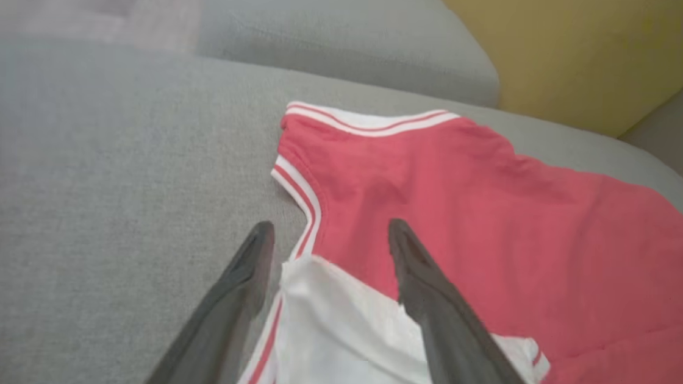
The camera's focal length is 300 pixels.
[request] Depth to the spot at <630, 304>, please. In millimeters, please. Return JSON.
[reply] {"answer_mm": 231}
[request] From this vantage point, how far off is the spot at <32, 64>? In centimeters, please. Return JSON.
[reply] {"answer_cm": 20.7}
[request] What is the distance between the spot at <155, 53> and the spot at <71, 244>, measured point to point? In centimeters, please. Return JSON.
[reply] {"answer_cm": 19.7}
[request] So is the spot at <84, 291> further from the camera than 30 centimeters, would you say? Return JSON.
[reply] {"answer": false}
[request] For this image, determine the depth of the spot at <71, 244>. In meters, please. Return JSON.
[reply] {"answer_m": 0.137}
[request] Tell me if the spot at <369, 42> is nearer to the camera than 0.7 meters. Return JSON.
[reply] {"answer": true}
